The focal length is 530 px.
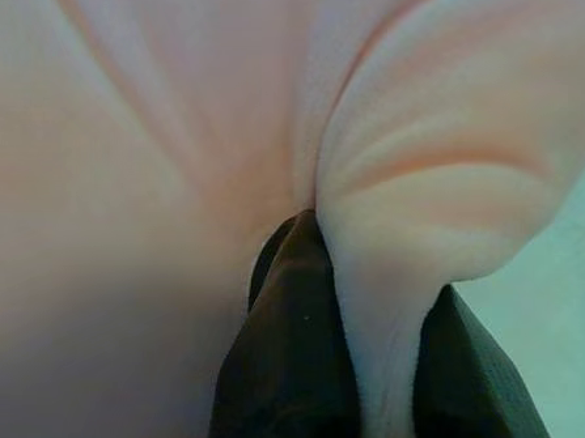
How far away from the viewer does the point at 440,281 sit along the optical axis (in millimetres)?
67

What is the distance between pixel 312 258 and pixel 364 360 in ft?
0.05

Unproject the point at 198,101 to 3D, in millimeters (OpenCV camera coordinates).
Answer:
(-16, -20, 89)

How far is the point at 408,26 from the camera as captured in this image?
8.0 centimetres

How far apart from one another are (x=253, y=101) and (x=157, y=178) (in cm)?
2.1

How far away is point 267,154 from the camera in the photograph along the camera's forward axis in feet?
0.29

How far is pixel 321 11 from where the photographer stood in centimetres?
8.4

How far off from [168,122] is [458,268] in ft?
0.17

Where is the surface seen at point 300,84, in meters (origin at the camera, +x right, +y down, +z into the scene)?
(0.001, -0.022, 0.086)

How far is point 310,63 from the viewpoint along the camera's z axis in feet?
0.28

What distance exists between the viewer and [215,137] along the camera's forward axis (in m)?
0.09

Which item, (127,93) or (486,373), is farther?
(127,93)

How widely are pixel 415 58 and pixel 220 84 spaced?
0.105 feet

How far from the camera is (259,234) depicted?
0.297ft

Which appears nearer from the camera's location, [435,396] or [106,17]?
[435,396]

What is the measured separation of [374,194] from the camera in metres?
0.07

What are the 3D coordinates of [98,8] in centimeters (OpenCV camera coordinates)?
(-3.1, -3.3, 8.2)

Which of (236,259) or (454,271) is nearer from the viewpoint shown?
(454,271)

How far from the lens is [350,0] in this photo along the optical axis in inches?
3.24

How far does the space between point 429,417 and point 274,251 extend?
3.0cm
